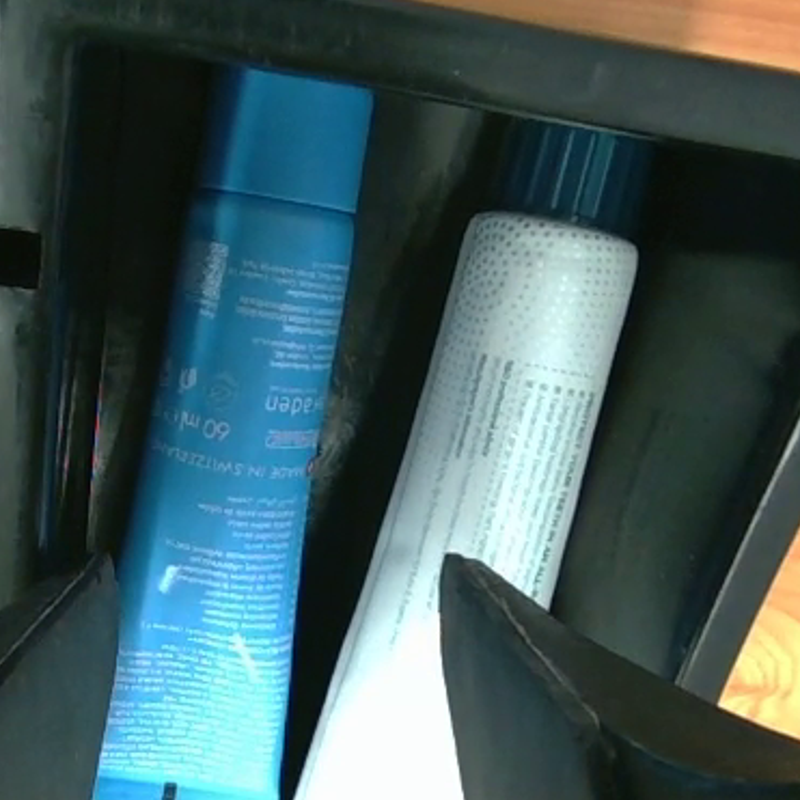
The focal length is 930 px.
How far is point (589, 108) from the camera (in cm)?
11.0
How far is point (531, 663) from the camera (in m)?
0.097
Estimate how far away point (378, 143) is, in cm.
18.2
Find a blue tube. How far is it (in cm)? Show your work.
Location: (210, 563)
Opposite edges: (149, 434), (314, 456)
Apparent size = √((314 - 149)² + (456 - 434)²) = 166 px
Physical size ≈ 3.0 cm
Distance = focal length · physical size / apparent size = 930 · 3.0 / 166 = 16.8 cm
